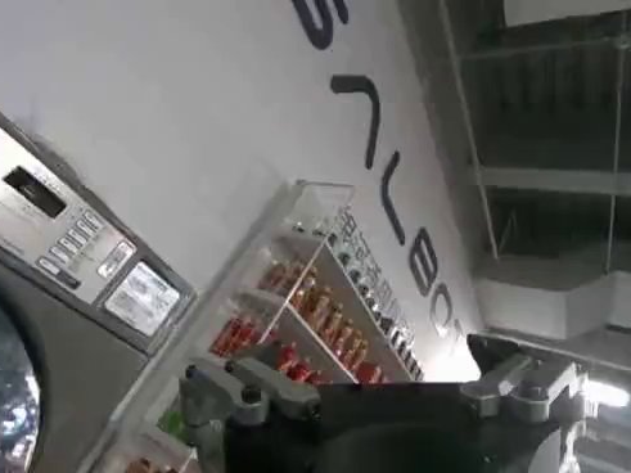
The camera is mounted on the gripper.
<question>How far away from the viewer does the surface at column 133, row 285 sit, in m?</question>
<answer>0.707</answer>
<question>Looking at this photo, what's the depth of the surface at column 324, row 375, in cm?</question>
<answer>224.6</answer>
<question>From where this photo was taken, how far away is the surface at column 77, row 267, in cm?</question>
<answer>63.1</answer>
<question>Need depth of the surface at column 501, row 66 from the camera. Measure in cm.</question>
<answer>367.5</answer>
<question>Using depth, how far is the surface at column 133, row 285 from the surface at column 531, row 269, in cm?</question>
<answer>446.6</answer>
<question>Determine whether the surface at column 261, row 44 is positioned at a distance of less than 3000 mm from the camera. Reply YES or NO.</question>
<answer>YES.</answer>
